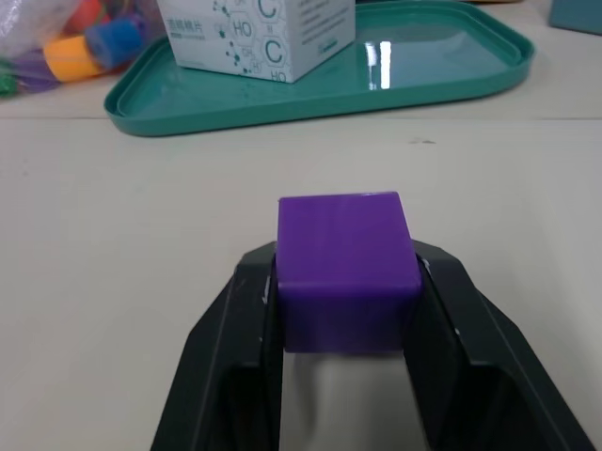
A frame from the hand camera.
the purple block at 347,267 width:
0.03m
